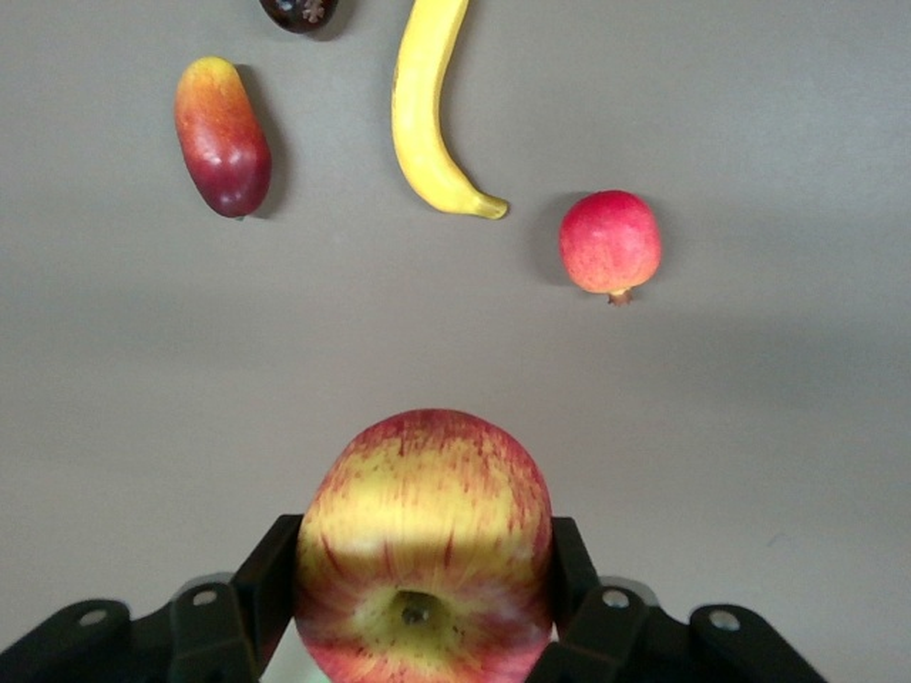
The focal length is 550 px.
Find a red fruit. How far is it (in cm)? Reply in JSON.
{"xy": [608, 234], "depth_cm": 39.0}
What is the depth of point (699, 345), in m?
0.476
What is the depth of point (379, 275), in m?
0.496
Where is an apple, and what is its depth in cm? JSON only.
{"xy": [422, 569], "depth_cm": 12.2}
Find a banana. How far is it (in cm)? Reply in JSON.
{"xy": [432, 171], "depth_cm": 42.7}
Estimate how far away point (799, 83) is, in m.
0.406
